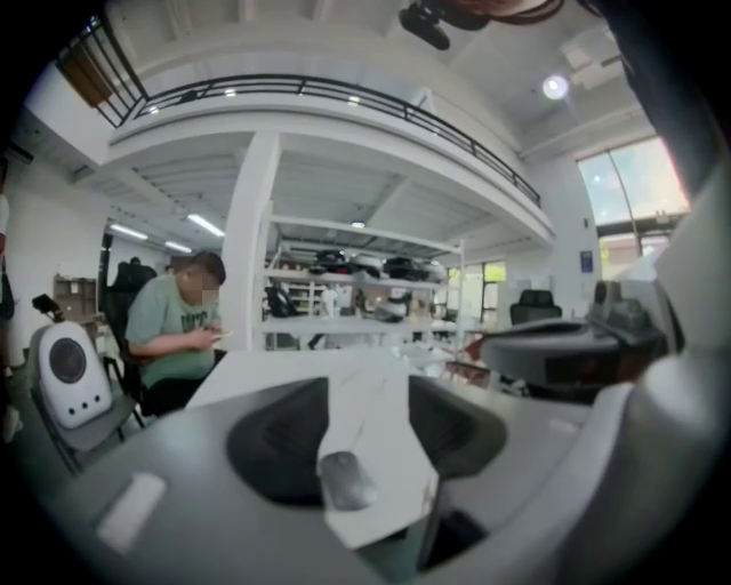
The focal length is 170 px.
Q1. Estimate the distance that separates the surface at column 260, row 256 and the surface at column 385, row 430.
[1] 4 feet
[2] 13 feet
[3] 7 feet
A1. 1

Q2. Between the surface at column 260, row 256 and the surface at column 451, row 358, which is further from where the shot was taken?
[1] the surface at column 451, row 358
[2] the surface at column 260, row 256
A2. 1

Q3. Give me the range from the camera to the surface at column 282, row 210.
[1] 15 feet
[2] 6 feet
[3] 10 feet
[4] 4 feet
A3. 3

Q4. Tell me the distance from the viewpoint to the surface at column 385, row 430.
[1] 1 foot
[2] 2 feet
A4. 1

Q5. Camera distance of the surface at column 408, row 139?
[1] 9 feet
[2] 4 feet
A5. 2

Q6. Depth comparison between the surface at column 420, row 280 and the surface at column 279, row 369: which is farther?
[1] the surface at column 279, row 369
[2] the surface at column 420, row 280
A6. 2

